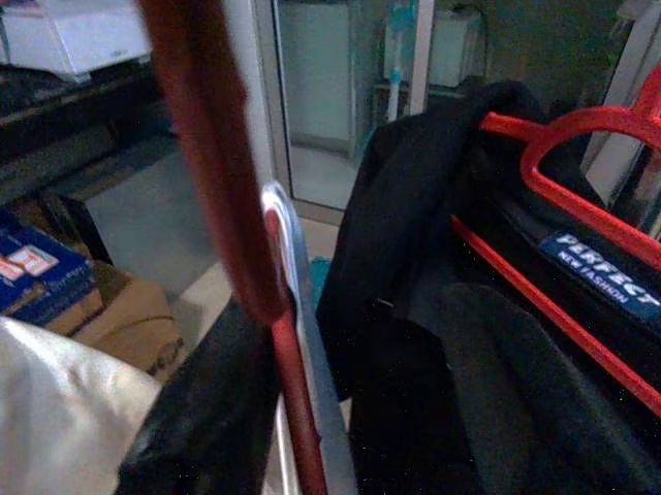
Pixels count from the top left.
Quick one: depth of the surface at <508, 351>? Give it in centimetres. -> Estimated at 7.2 centimetres.
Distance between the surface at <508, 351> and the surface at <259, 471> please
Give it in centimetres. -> Straight line: 4.6 centimetres.
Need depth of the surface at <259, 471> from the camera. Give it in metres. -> Depth: 0.068 metres.
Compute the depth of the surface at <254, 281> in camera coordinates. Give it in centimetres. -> Looks like 6.7 centimetres.
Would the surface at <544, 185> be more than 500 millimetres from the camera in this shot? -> no
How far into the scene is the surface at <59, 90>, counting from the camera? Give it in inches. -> The depth is 26.9 inches.
